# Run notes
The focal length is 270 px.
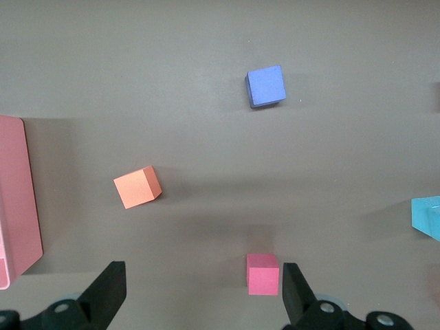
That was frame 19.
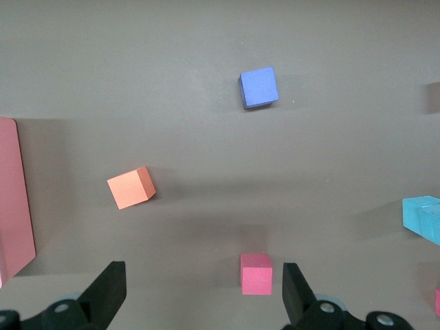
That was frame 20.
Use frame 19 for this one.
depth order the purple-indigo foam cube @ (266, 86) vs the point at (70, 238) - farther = The point at (70, 238)
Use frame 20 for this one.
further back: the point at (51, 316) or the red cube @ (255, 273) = The red cube @ (255, 273)
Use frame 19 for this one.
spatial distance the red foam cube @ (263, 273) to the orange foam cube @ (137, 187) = 29 cm
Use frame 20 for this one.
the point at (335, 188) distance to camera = 56 cm
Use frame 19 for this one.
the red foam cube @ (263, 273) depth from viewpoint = 52 cm
